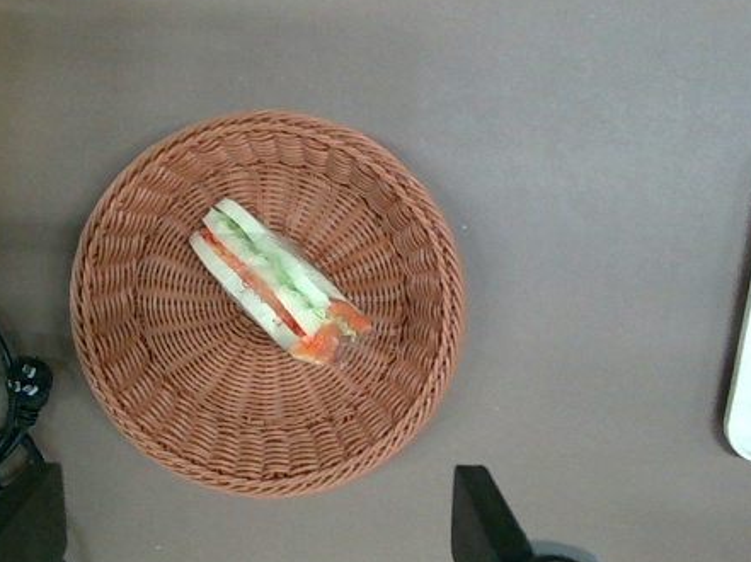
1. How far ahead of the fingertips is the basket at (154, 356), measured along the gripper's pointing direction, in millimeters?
367 millimeters.
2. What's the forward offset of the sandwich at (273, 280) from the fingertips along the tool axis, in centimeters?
29.3 centimeters.
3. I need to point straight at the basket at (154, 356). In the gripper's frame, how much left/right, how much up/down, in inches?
Left 4.5 inches and down 3.4 inches.
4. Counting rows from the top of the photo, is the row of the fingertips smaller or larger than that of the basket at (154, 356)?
Larger.
